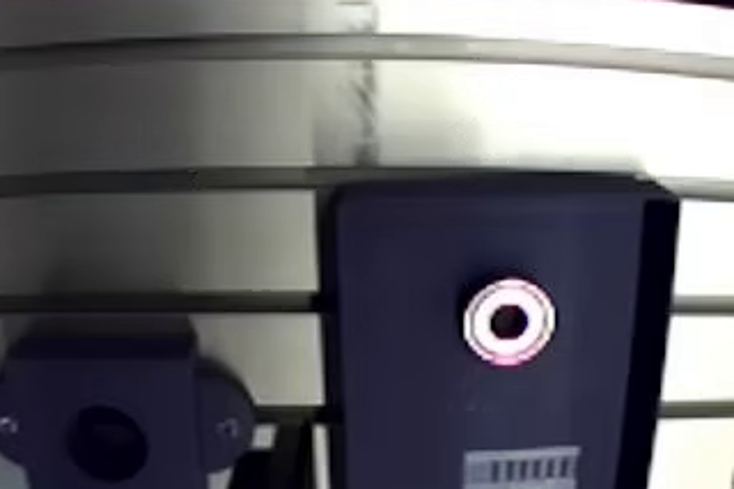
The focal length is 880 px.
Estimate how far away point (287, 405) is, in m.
0.37
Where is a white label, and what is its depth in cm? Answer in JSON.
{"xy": [521, 483], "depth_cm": 37.6}
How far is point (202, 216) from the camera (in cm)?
33.0
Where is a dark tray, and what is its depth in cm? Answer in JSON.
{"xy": [395, 425], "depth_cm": 36.2}
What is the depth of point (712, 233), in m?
0.34
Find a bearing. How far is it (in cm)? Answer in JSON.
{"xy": [510, 317], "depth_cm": 34.1}
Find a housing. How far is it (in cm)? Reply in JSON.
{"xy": [106, 430], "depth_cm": 34.6}
